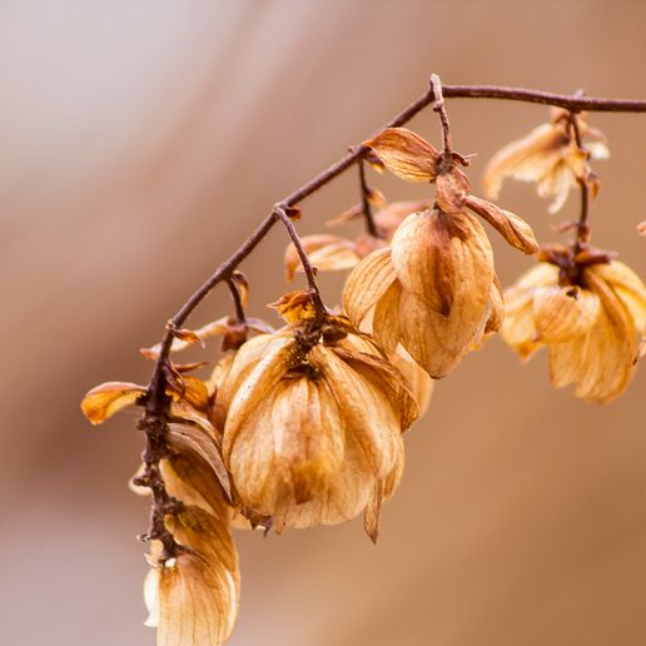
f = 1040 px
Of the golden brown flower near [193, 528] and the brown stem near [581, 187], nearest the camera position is the golden brown flower.
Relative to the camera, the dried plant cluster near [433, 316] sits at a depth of 13.5 cm.
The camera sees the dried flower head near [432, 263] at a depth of 13.3 cm.
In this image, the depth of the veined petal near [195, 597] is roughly 14.0 cm.
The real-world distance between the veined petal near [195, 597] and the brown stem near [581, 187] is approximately 9.5 cm.
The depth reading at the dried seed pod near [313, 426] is 13.1 cm.
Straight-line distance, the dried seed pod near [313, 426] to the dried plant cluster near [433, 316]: 2.1 cm.
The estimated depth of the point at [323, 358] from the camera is 13.5 cm.
